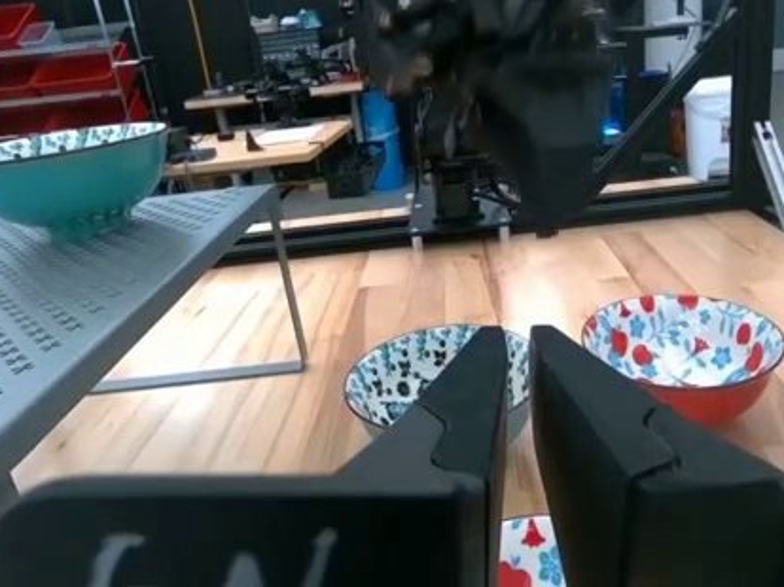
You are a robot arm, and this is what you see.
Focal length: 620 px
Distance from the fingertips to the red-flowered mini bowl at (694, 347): 35.2 cm.
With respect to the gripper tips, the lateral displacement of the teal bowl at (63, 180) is 23.1 cm left.
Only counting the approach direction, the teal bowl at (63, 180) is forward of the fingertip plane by 22.9 cm.
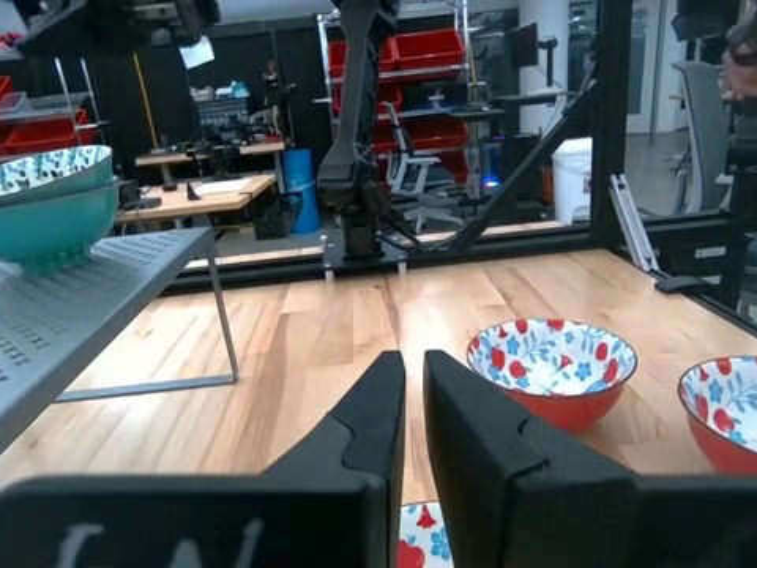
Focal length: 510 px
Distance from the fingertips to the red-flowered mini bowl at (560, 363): 35.1 cm.
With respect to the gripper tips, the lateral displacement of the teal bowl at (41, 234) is 23.1 cm left.
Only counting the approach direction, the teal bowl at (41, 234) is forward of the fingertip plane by 23.5 cm.
